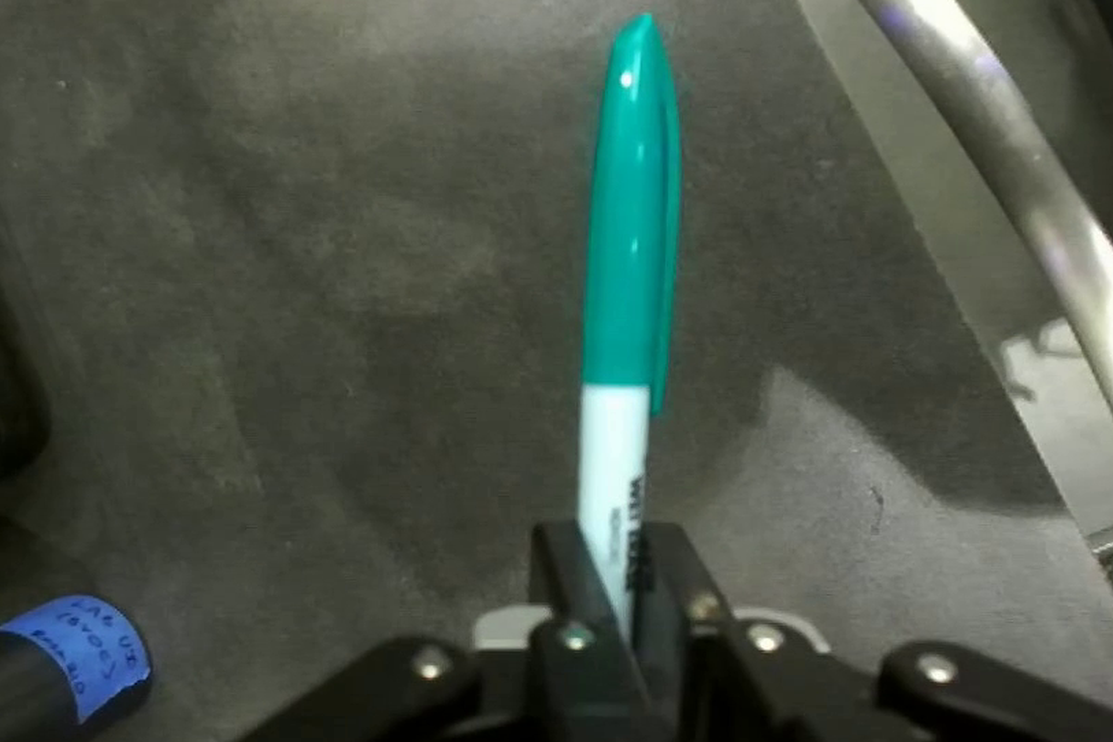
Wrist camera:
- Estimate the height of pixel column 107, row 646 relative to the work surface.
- Its height is 0.8 in.
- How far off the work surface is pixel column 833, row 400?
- Its height is 0.0 in.
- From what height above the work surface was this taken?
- The camera is at 13.7 in.
